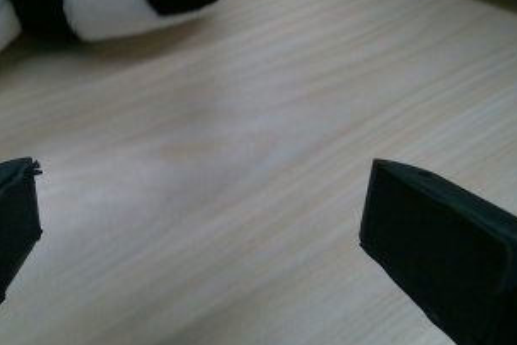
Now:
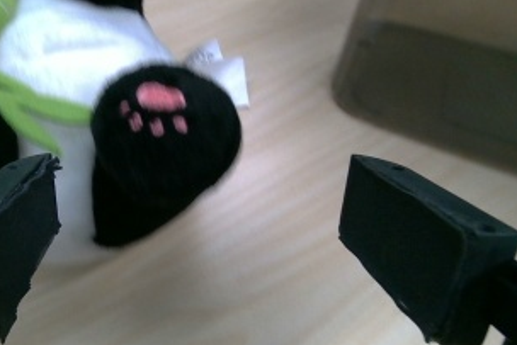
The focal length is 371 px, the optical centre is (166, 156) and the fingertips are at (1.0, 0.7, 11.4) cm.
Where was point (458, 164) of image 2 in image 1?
[491, 12]
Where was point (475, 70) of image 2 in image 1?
out of view
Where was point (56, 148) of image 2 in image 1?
out of view
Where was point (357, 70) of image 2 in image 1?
out of view
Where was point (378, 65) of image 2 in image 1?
out of view
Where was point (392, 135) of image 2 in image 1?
out of view
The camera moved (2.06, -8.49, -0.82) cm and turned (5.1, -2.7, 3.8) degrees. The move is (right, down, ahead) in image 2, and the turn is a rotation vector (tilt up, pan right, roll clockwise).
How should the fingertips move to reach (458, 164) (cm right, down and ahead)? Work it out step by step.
In image 1: (491, 12)
Lens distortion: small
Corrected for the turn = (491, 12) rotated by (-5.1, 2.7, -3.8) degrees = (502, 22)
Parallax in y = 22 - 164 = -142 px
Pixels from centre = 22 - 156 = -134 px
Depth = (focal length * move down - pixels from centre * move ahead) / parallax = (371 * (-8.49) - (-134) * (-0.82)) / (-142) = (-3149.79 - 109.88) / (-142) = -3259.67 / (-142) = 23.0 cm
Right of the camera: about 18.3 cm
Down from the camera: about 0.5 cm
From the fingertips = (right, down, depth) - fingertips = (18.3, 0.5, 23.0) - (1.0, 0.7, 11.4) = (17.3, -0.2, 11.6) cm
Would closing now pinch that exact spot? no
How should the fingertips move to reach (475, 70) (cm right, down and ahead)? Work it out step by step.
In image 1: out of view, so can't triangulate
Depth: about 18.4 cm
Right of the camera: about 15.5 cm
Down from the camera: about -4.3 cm
From the fingertips = (right, down, depth) - fingertips = (15.5, -4.3, 18.4) - (1.0, 0.7, 11.4) = (14.5, -5.0, 7.0) cm
Would closing now pinch that exact spot? no
